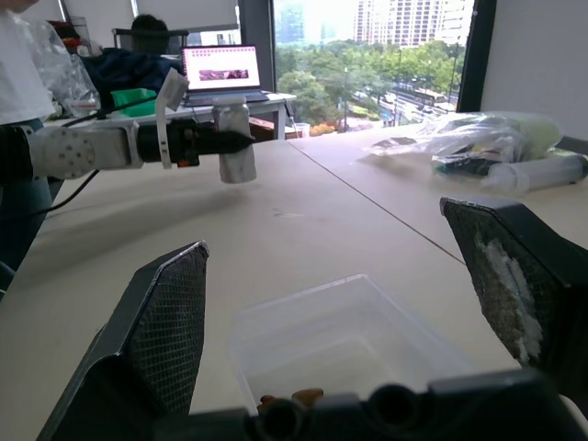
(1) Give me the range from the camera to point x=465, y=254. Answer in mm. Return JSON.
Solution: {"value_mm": 91}
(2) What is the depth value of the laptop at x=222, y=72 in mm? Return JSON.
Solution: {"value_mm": 1641}
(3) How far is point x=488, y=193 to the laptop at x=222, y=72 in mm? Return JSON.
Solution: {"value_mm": 1431}
